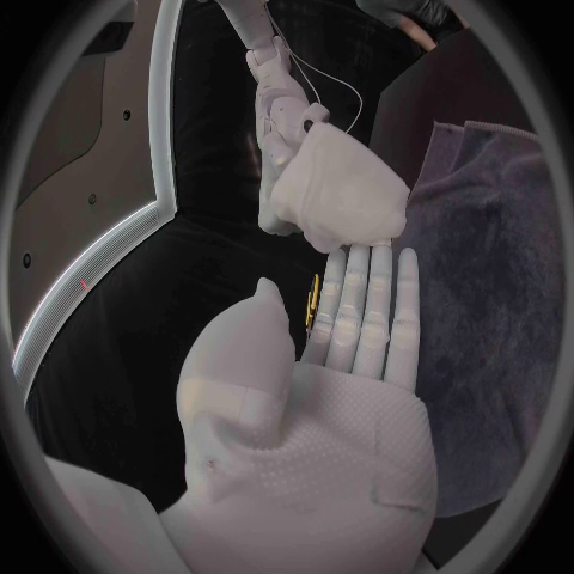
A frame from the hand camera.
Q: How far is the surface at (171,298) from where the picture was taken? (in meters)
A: The camera is 0.901 meters from the surface at (171,298).
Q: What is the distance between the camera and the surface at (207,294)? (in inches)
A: Close to 38.2 inches.
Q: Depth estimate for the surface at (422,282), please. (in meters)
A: The depth is 0.166 meters.
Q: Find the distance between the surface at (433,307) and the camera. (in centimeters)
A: Depth: 14.0 centimeters.
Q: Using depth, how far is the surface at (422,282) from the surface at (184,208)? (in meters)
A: That's roughly 1.864 meters.
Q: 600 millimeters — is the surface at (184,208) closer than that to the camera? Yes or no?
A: no
